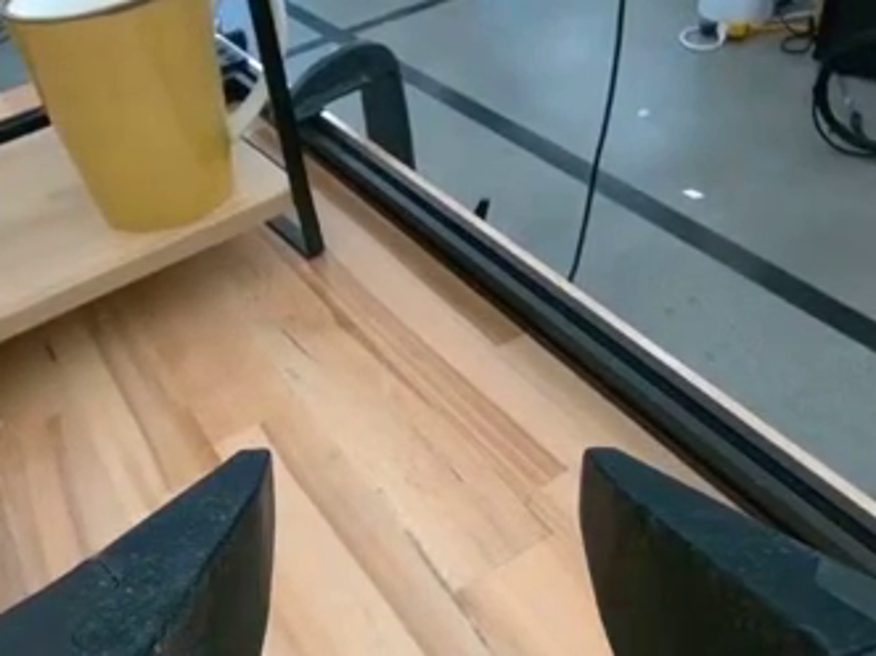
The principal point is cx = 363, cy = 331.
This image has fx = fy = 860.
What would the camera-frame (x right, y down, z forward) coordinates of the mug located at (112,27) be, in cm, if you shifted the origin to the gripper's fingertips? -11.8, -15.3, 26.9
